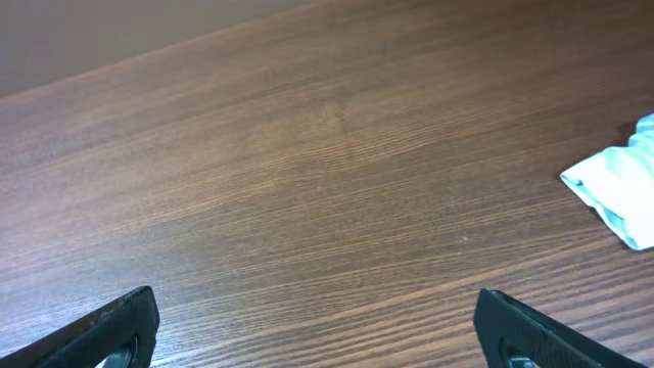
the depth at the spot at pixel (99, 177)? Its depth is about 35.8 centimeters.
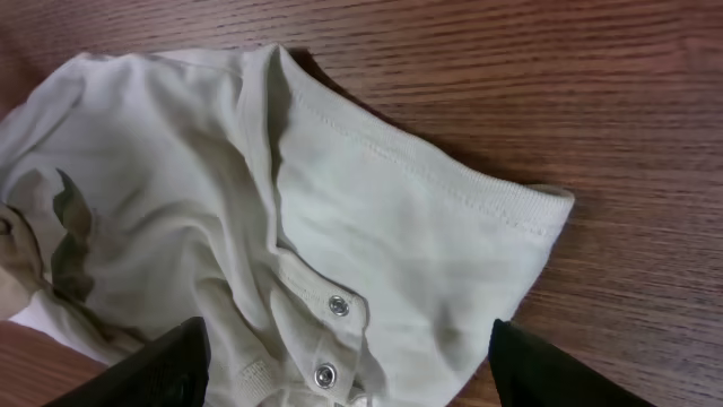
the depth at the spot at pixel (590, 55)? Its depth is about 11.2 centimeters.
